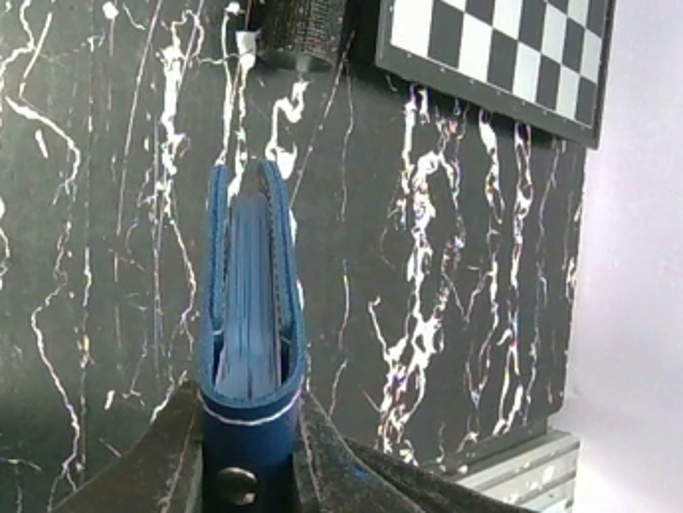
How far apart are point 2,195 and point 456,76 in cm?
30.1

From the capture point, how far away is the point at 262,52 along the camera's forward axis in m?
0.38

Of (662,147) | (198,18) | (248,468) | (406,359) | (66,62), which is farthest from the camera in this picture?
(662,147)

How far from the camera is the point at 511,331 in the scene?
2.100ft

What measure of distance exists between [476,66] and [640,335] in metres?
0.32

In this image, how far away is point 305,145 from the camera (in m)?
0.42

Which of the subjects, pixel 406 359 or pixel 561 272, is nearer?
pixel 406 359

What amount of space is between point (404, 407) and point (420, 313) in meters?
0.06

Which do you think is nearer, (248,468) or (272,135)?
(248,468)

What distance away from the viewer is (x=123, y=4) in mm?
327

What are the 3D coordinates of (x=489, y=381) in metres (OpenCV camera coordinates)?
(0.115, 0.098, 0.617)

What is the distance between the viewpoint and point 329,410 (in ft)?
1.51

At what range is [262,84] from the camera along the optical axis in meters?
0.40

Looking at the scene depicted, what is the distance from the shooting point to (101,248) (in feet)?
1.07

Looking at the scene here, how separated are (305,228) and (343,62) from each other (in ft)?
0.32

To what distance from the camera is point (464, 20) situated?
1.638 feet

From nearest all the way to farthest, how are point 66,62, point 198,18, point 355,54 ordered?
point 66,62, point 198,18, point 355,54

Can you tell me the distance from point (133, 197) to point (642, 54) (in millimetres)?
528

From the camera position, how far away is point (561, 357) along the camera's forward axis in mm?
723

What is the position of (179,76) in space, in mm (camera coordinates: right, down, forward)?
(-74, -82, 353)

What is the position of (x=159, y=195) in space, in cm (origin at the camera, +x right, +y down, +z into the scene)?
(-8.3, -2.8, 34.9)

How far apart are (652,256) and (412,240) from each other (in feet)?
0.95

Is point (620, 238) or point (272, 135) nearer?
point (272, 135)
